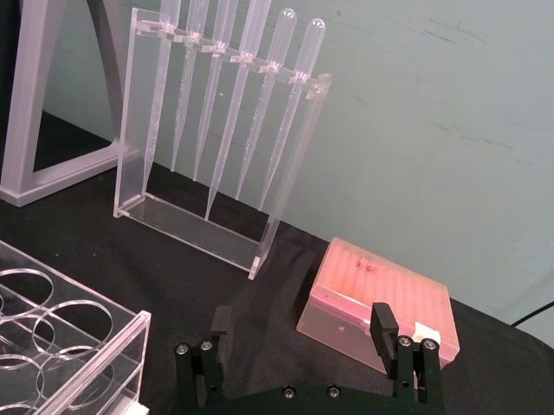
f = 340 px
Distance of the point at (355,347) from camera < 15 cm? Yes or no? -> No
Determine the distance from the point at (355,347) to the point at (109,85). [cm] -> 37.0 cm
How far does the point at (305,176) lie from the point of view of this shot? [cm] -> 72.7 cm
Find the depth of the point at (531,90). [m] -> 0.537 m
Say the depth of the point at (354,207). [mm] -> 725 mm
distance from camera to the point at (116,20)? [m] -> 0.327 m
